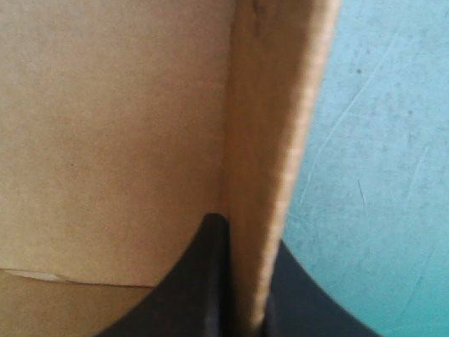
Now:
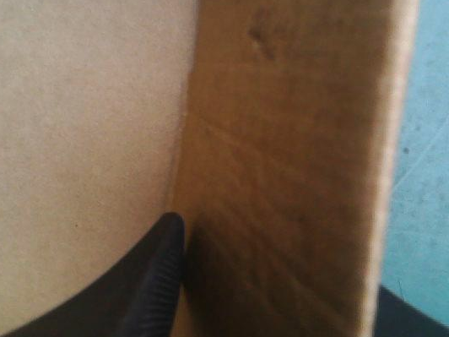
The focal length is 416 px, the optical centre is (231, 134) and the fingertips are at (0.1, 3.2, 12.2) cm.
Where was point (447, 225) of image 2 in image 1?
[396, 133]
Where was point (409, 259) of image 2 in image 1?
[366, 163]
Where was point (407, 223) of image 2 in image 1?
[362, 133]
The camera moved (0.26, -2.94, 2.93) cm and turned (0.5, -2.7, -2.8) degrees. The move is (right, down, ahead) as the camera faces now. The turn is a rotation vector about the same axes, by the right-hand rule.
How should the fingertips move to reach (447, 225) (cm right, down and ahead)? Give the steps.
Match in image 1: (396, 133)
Lens distortion: small
Without the rotation = (396, 133) rotated by (-0.5, 2.7, 2.8) degrees = (419, 145)
Shift in y = 145 - 225 = -80 px
Pixels from centre = 145 - 134 = 11 px
Depth = (focal length · move down - pixels from centre · move ahead) / shift = (416 · (-2.94) - 11 · 2.93) / (-80) = (-1223.04 - 32.23) / (-80) = -1255.27 / (-80) = 15.7 cm
Right of the camera = (x - centre x) · depth / focal length = (447 - 231) · 15.7 / 416 = 8.2 cm
Down from the camera = (y - centre y) · depth / focal length = (225 - 134) · 15.7 / 416 = 3.4 cm
From the fingertips = (right, down, depth) - fingertips = (8.2, 3.4, 15.7) - (0.1, 3.2, 12.2) = (8.1, 0.2, 3.5) cm
Between the fingers? no
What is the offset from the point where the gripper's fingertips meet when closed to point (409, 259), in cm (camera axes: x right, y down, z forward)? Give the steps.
Match in image 1: (366, 163)
Lens distortion: small
Without the rotation = (366, 163) rotated by (-0.5, 2.7, 2.8) degrees = (386, 174)
Shift in y = 174 - 259 = -85 px
Pixels from centre = 174 - 134 = 40 px
Depth = (focal length · move down - pixels from centre · move ahead) / shift = (416 · (-2.94) - 40 · 2.93) / (-85) = (-1223.04 - 117.2) / (-85) = -1340.24 / (-85) = 15.8 cm
Right of the camera = (x - centre x) · depth / focal length = (409 - 231) · 15.8 / 416 = 6.8 cm
Down from the camera = (y - centre y) · depth / focal length = (259 - 134) · 15.8 / 416 = 4.7 cm
From the fingertips = (right, down, depth) - fingertips = (6.8, 4.7, 15.8) - (0.1, 3.2, 12.2) = (6.7, 1.5, 3.6) cm
Between the fingers? no
